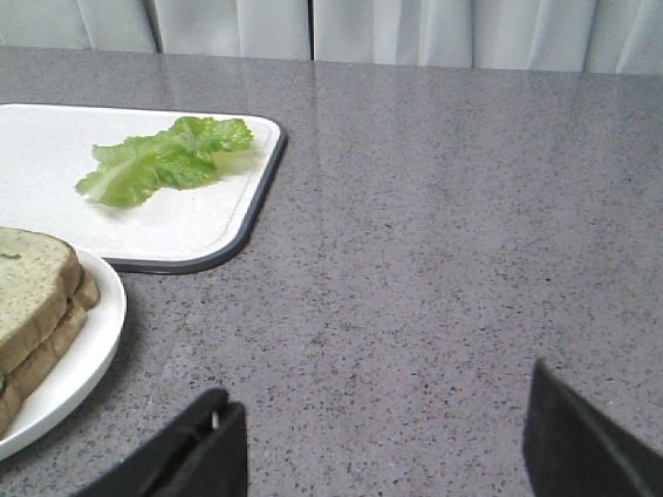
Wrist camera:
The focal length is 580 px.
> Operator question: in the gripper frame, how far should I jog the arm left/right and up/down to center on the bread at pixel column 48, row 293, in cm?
18.2 cm left, 5.5 cm down.
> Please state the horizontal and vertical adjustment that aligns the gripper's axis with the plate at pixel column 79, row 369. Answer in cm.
16.7 cm left, 9.5 cm down.
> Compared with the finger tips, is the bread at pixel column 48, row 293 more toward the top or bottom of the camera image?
Top.
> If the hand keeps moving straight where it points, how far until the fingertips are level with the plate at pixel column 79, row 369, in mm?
183 mm.
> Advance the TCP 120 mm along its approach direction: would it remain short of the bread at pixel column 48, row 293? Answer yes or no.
Yes.
